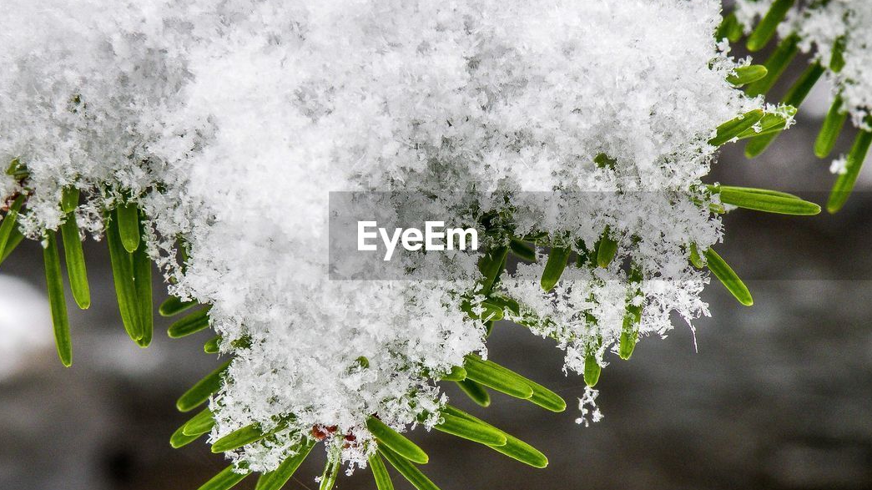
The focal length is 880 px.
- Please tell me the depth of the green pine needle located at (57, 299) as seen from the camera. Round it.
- Somewhere near 12 cm.
